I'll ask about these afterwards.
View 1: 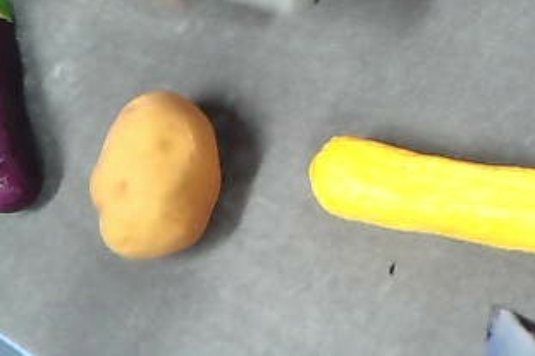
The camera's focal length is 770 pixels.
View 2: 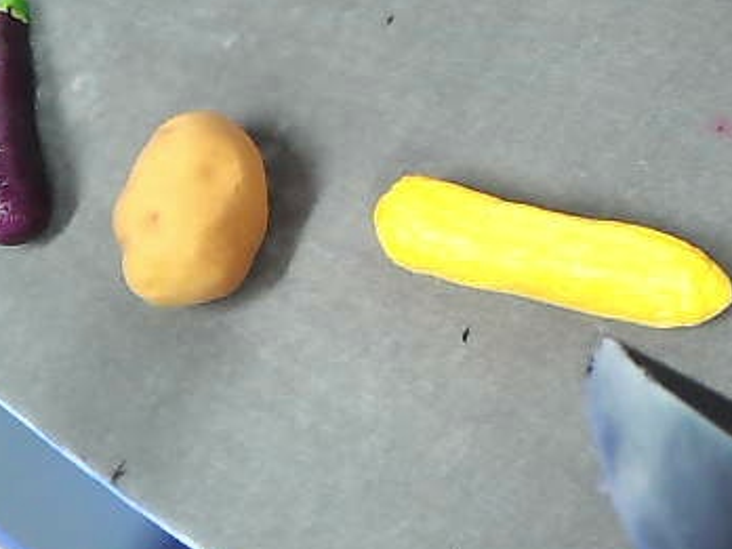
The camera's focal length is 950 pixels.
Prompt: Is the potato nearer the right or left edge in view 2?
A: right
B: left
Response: B

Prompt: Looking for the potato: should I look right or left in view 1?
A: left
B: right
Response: A

